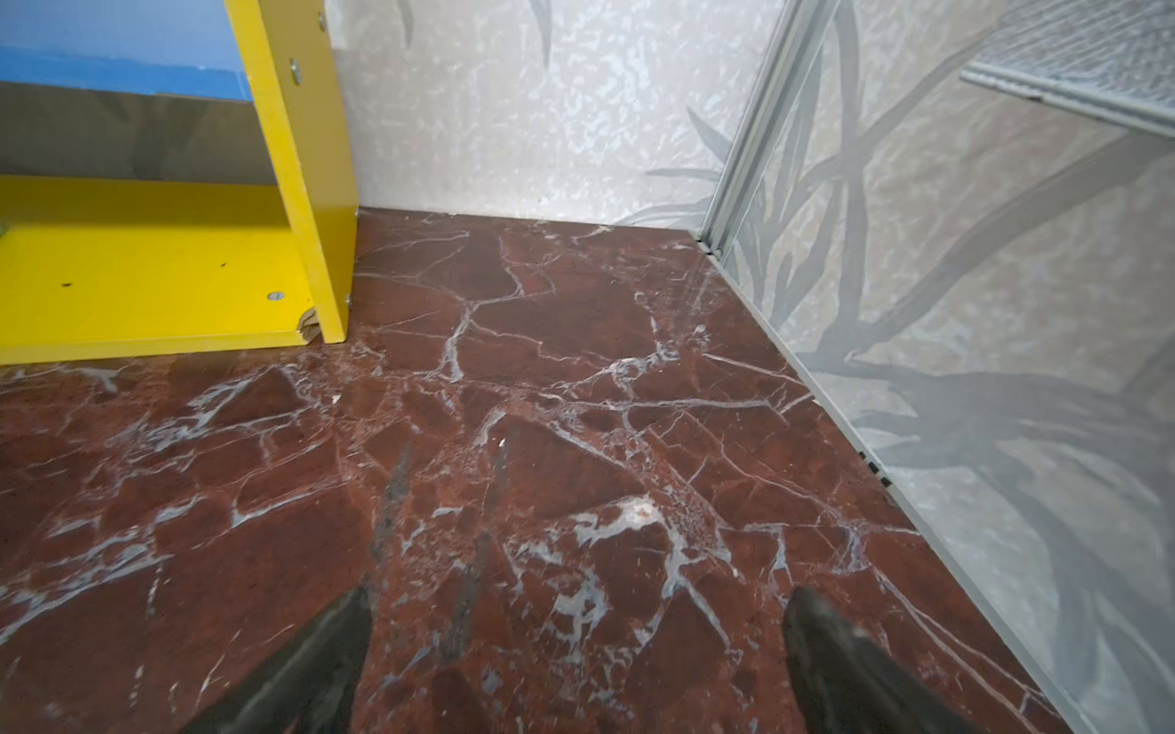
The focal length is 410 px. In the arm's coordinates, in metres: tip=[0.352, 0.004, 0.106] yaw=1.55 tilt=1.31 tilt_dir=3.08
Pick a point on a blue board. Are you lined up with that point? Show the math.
Blue board: pixel (141, 47)
Spot straight below the gripper: (532, 714)
Error right in the picture ~ -0.189 m
Error up in the picture ~ 0.181 m
Picture right, in the arm's axes = (cos(yaw), sin(yaw)) = (cos(1.55), sin(1.55)) = (0.021, 1.000)
Picture up, in the arm's axes = (-sin(yaw), cos(yaw)) = (-1.000, 0.021)
Move = error right * picture right + error up * picture up = -0.189 * (0.021, 1.000) + 0.181 * (-1.000, 0.021) = (-0.185, -0.185) m
New position = tip + move = (0.352, 0.004) + (-0.185, -0.185) = (0.167, -0.181) m
Length of the move = sqrt((-0.185)**2 + (-0.185)**2) = 0.262 m
Lined up (within 0.02 m)? 0.262 >= 0.02, so no
